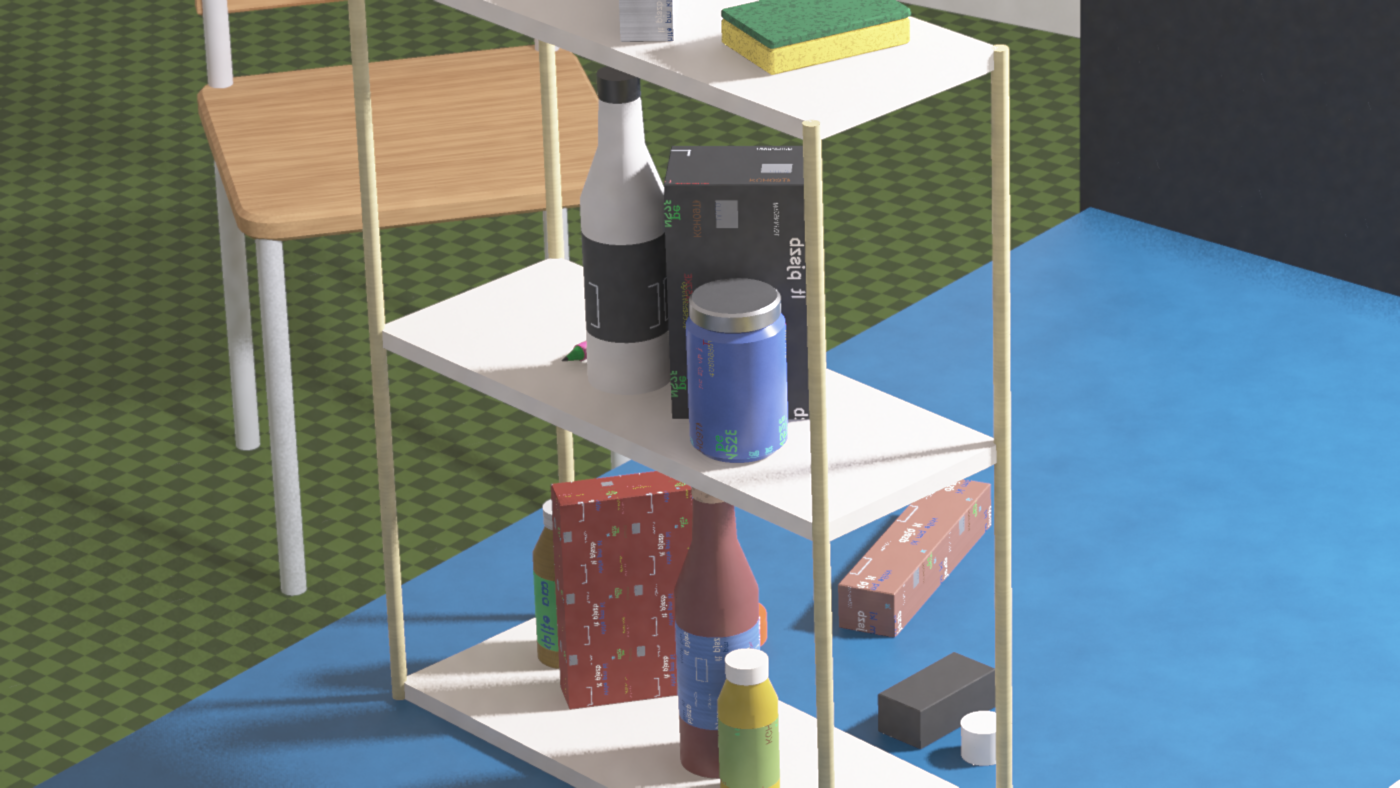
Does the jar at (736, 370) surpass 0.09ft in width? Write 1 for yes and 0 for no. -> 1
Give the 3D distance separating the cap at (979, 738) and the bottle at (624, 249). Measure in feet. Leave out the unit. -> 1.5
Guess the length of the jar at (736, 370). Measure in feet. Leave out the unit. -> 0.4
What is the true length of the bottle at (624, 249), not its size in pixels? Measure in feet. Leave out the unit. -> 0.8
